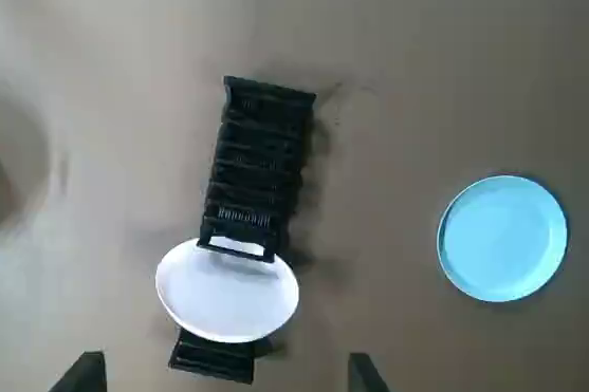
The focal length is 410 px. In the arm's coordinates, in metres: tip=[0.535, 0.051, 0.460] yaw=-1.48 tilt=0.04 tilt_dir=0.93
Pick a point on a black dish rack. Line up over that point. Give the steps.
Black dish rack: at (261, 152)
Spot straight below the gripper: (256, 225)
Error right in the picture ≈ 0.008 m
Error up in the picture ≈ 0.102 m
Picture right, in the arm's axes = (cos(yaw), sin(yaw)) = (cos(-1.48), sin(-1.48)) = (0.091, -0.996)
Picture up, in the arm's axes = (-sin(yaw), cos(yaw)) = (0.996, 0.091)
Move = error right × picture right + error up × picture up = 0.008 × (0.091, -0.996) + 0.102 × (0.996, 0.091) = (0.102, 0.001) m
New position = tip + move = (0.535, 0.051) + (0.102, 0.001) = (0.637, 0.052) m
Distance to move = √(0.102² + 0.001²) = 0.102 m
Lined up to begin with (within 0.02 m)? 0.102 ≥ 0.02, so no
